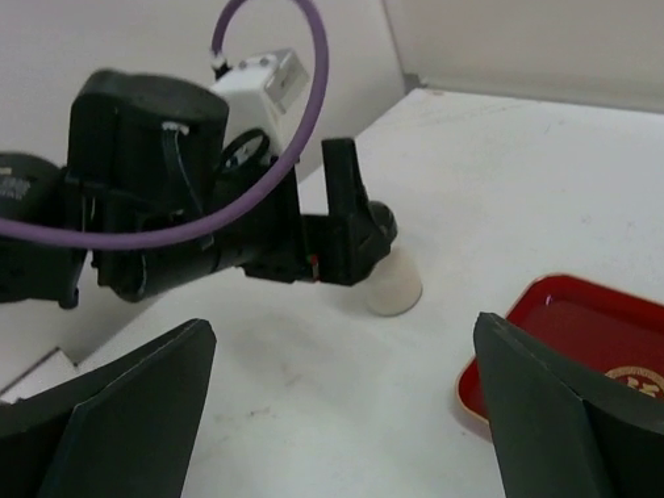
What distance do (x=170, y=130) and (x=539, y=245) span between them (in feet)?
1.336

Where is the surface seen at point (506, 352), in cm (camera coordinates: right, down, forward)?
(4.0, 2.4, 11.4)

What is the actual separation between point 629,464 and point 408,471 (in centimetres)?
38.0

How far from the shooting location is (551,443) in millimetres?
87

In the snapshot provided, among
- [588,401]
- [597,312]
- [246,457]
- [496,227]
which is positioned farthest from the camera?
[496,227]

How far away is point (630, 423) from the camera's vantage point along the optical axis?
0.067 m

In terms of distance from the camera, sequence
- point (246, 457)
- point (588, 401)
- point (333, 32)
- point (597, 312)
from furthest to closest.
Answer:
point (333, 32)
point (246, 457)
point (597, 312)
point (588, 401)

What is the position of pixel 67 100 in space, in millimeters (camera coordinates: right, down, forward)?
(-315, -178, 635)

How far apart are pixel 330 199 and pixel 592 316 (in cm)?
26.6

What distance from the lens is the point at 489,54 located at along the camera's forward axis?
0.801 m

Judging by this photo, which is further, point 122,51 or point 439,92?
point 439,92

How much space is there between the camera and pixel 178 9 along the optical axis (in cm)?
68.8

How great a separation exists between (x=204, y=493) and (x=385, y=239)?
0.283 m

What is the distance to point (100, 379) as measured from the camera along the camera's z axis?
9.8 centimetres

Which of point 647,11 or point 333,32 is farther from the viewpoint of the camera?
point 333,32

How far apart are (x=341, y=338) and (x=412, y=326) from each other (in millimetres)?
77

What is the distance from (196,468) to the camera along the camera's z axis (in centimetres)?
49.0

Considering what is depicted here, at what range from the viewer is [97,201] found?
281 mm

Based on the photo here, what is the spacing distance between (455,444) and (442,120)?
0.534 m

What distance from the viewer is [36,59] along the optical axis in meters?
0.603

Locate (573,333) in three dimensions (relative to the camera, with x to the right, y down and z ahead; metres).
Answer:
(0.213, 0.074, 0.441)

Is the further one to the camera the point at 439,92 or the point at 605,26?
the point at 439,92

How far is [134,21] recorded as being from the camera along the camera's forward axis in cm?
65.8
